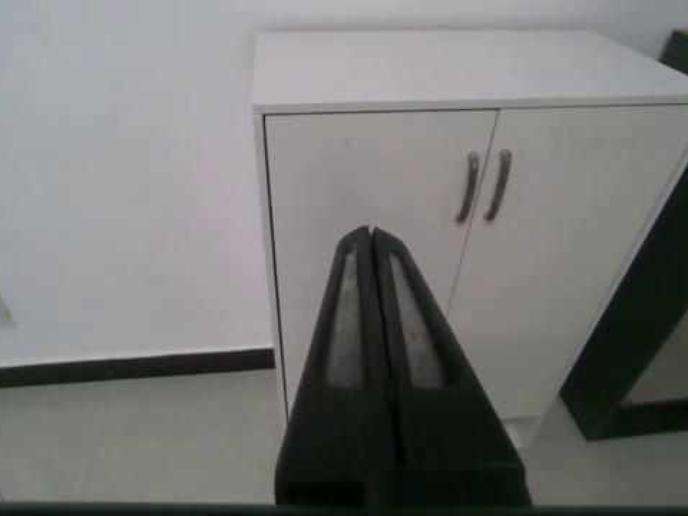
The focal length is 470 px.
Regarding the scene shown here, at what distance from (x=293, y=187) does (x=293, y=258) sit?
9.6cm

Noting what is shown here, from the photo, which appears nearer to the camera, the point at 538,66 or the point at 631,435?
the point at 538,66

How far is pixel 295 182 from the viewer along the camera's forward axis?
48.1cm

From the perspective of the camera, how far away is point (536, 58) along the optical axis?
0.572 metres

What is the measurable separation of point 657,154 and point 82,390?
114.1 cm

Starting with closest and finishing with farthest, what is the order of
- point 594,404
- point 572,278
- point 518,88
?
point 518,88
point 572,278
point 594,404

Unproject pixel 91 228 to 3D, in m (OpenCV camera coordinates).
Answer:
(-0.442, -0.051, 0.801)

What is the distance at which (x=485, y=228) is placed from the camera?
572 millimetres

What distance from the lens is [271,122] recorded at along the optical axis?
17.14 inches

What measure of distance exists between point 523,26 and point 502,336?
458 millimetres

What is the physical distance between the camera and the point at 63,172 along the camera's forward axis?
0.731m

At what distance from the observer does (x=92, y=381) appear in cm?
103.8

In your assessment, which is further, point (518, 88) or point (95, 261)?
point (95, 261)

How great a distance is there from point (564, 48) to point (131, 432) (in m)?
1.037

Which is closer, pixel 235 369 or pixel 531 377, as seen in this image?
pixel 531 377

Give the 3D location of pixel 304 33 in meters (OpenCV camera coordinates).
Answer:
(-0.055, -0.304, 0.634)

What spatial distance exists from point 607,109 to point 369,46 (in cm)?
28.3

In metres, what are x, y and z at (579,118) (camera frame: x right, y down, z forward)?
(0.245, -0.146, 0.493)

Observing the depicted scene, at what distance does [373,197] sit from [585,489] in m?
0.827

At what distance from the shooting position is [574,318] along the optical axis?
71.1 centimetres

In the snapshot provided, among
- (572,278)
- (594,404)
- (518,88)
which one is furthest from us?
(594,404)

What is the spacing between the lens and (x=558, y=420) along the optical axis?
1025mm

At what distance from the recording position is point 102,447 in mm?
940
